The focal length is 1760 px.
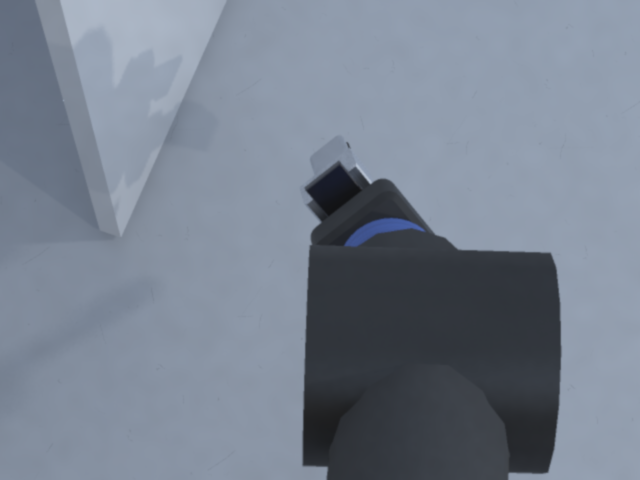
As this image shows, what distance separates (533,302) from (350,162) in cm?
20.5

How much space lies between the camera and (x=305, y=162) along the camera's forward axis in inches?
43.70

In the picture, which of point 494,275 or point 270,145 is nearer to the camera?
point 494,275

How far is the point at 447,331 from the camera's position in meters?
0.703

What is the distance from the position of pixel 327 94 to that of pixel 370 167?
5.8 centimetres

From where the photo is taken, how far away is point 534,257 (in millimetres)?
736

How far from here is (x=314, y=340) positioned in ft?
2.301

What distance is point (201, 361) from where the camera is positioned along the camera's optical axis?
1059 millimetres

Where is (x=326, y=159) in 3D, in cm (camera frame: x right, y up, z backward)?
(0.4, 4.4, -96.2)

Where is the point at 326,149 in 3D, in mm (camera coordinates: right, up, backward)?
(4, 50, -977)

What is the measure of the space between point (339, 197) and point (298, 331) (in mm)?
203

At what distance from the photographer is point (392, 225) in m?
0.842

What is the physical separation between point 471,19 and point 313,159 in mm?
223

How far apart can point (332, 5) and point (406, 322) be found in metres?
0.487

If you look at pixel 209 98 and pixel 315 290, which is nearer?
pixel 315 290

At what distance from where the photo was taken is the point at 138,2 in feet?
3.114

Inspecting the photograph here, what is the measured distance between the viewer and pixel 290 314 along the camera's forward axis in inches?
42.17

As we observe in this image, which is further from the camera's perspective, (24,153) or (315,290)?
(24,153)

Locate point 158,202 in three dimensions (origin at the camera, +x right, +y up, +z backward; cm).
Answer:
(-10.1, 2.3, -109.9)

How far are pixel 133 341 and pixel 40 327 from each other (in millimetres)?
57

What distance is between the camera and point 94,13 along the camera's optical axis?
878 mm
